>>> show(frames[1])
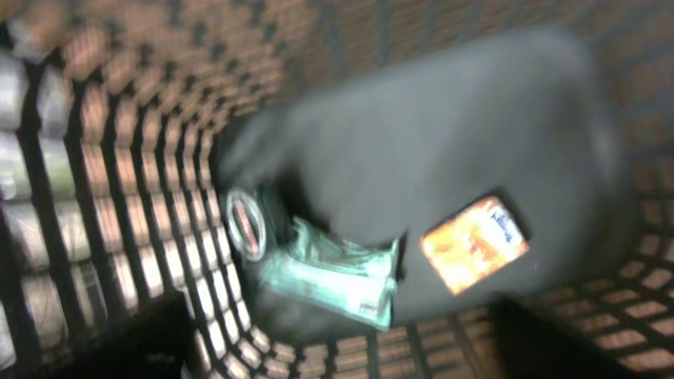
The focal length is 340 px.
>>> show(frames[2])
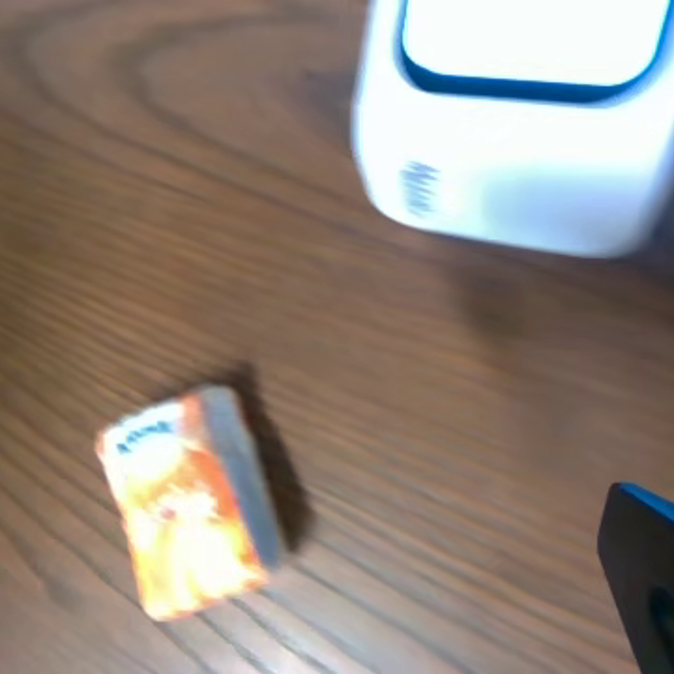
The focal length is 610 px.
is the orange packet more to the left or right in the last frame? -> left
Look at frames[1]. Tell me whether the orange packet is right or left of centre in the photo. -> right
